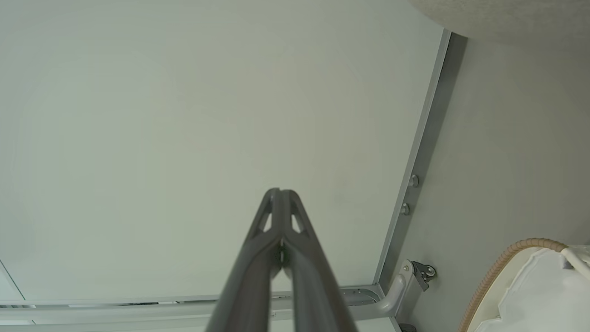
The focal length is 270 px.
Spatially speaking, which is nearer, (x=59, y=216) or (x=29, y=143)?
(x=29, y=143)

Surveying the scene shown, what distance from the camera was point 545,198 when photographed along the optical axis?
1.562 ft

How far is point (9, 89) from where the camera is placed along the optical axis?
502mm

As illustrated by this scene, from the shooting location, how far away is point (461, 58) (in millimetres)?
661

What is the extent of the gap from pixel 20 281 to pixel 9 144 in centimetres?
46.7

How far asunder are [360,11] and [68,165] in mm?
729

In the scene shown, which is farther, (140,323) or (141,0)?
(140,323)

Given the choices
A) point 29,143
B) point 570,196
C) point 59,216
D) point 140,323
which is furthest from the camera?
point 140,323

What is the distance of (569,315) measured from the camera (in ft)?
1.234

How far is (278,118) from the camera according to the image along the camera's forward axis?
0.638 meters

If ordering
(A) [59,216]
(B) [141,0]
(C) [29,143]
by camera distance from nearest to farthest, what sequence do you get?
(B) [141,0] → (C) [29,143] → (A) [59,216]

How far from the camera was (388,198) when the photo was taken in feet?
2.585

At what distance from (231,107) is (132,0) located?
0.269 m

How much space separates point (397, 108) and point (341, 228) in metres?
0.366

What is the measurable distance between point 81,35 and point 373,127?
653 millimetres

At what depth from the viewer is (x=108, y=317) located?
2.433 feet

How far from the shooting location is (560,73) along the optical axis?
0.451 meters

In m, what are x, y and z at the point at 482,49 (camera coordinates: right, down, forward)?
(0.391, -0.243, 0.599)

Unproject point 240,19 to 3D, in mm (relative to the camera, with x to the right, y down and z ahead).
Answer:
(-107, -290, 539)

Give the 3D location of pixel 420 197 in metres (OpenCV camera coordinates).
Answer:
(0.361, 0.093, 0.816)

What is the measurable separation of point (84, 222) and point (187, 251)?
0.278 m

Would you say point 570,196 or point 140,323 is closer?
point 570,196

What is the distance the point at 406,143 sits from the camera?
716 mm
